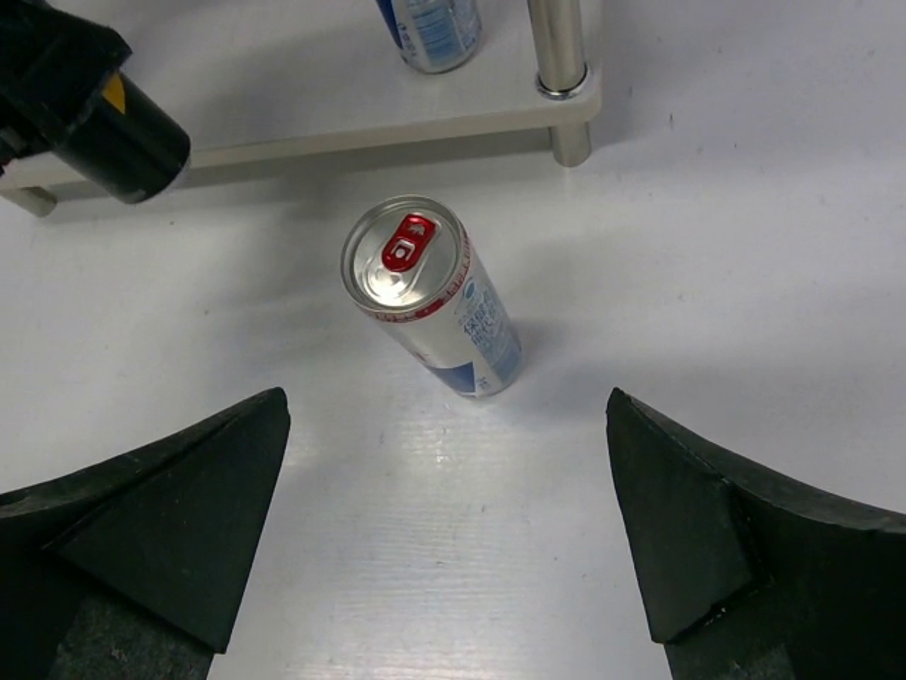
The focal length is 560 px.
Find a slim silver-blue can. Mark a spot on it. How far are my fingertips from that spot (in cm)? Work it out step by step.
Where the fingertips would meet: at (444, 406), depth ≈ 14.9 cm
Slim silver-blue can: at (435, 34), depth ≈ 30.4 cm
Ahead = object depth - fingertip depth = 30.4 - 14.9 = 15.5 cm
Right of the fingertips ≈ -1.1 cm
Down from the fingertips ≈ -18.4 cm
Distance = √(ahead² + right² + down²) = √(15.5² + (-1.1)² + (-18.4)²) = 24.1 cm
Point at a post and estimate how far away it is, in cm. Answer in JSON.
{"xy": [568, 53], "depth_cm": 27.9}
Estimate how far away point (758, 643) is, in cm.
7.3
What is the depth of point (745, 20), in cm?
36.4
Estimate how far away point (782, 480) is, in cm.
8.8
